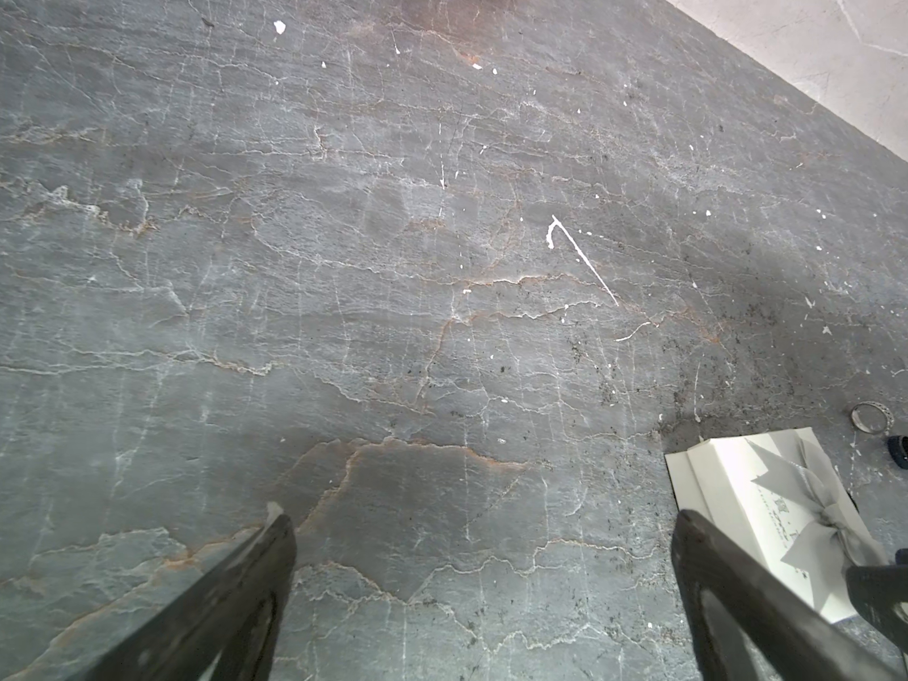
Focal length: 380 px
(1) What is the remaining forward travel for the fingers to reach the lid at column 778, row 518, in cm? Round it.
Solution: Around 6cm
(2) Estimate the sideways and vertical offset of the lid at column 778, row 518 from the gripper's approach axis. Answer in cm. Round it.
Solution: Right: 14cm / down: 7cm
